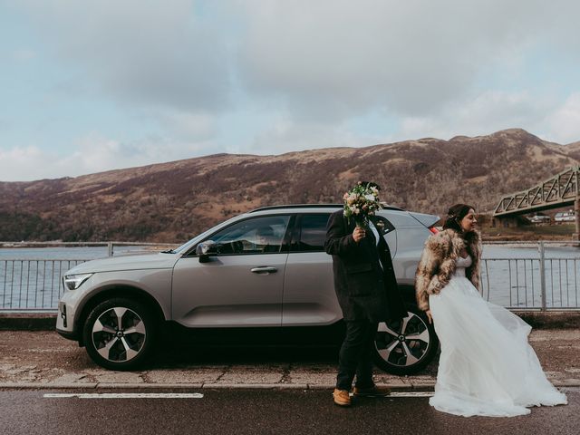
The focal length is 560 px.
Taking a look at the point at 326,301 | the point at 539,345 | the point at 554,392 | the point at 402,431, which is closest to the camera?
the point at 402,431

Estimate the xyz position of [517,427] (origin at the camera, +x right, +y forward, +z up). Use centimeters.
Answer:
(168, 411, -155)

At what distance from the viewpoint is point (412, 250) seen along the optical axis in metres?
5.79

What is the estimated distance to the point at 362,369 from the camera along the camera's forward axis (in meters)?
5.01

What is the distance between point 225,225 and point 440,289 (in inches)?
93.2

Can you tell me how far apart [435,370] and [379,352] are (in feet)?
2.52

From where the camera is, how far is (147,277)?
5.86 meters

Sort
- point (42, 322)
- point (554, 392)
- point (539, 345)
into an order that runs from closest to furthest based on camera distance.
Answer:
1. point (554, 392)
2. point (539, 345)
3. point (42, 322)

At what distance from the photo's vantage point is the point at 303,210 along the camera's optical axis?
6.07 meters

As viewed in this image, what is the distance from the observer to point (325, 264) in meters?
5.73

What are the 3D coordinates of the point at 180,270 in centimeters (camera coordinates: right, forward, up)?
(-114, 583, -55)

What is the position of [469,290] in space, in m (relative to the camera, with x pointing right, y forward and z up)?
(1.61, 4.99, -0.65)

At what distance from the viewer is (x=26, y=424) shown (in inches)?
164

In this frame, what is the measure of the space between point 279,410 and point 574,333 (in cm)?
559

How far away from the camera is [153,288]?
5.82 m

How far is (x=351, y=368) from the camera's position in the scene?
15.4ft

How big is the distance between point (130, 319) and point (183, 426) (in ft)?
6.45

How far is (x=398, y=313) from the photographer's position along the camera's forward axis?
4820 mm

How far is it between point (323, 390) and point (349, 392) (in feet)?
1.58

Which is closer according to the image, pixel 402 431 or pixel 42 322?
pixel 402 431

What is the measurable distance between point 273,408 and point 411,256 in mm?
2159

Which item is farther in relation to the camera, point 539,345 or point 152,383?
point 539,345

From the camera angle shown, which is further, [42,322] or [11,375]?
[42,322]
